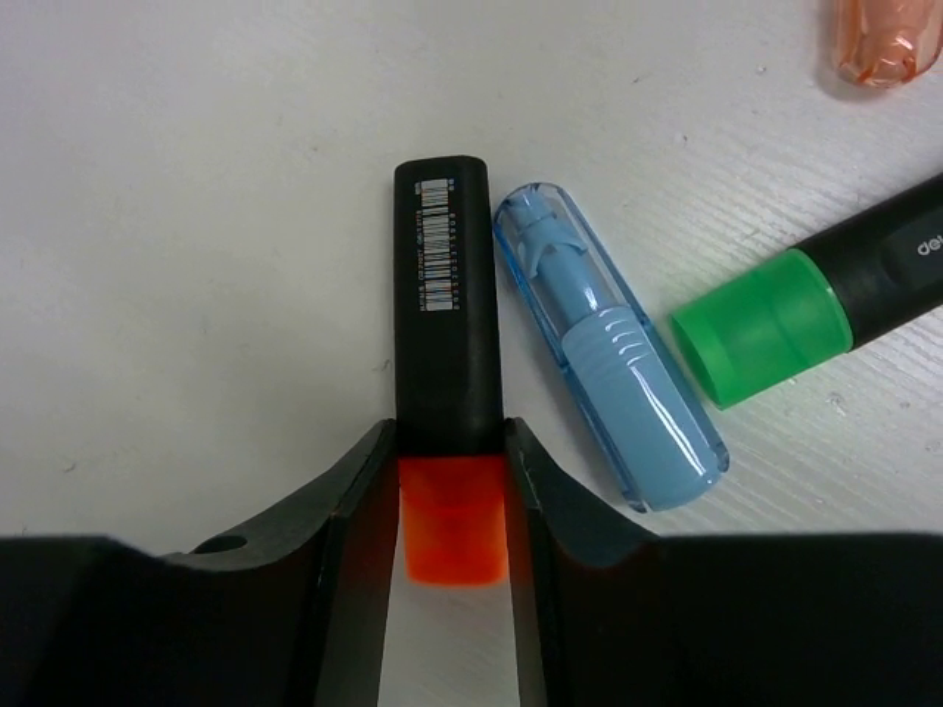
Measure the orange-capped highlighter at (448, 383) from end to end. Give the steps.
True size ≈ 10.6 cm
Edges: (437, 157), (458, 584)
Size in the image = √((458 − 437)² + (584 − 157)²) = 428 px
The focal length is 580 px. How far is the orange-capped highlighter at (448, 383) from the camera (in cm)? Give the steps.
Depth = focal length × true size / size in the image = 580 × 10.6 / 428 = 14.4 cm
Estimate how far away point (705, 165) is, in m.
0.146
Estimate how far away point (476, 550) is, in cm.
14.1
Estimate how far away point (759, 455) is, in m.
0.145
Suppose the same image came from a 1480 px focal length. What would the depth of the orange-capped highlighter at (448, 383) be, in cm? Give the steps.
Depth = focal length × true size / size in the image = 1480 × 10.6 / 428 = 36.7 cm
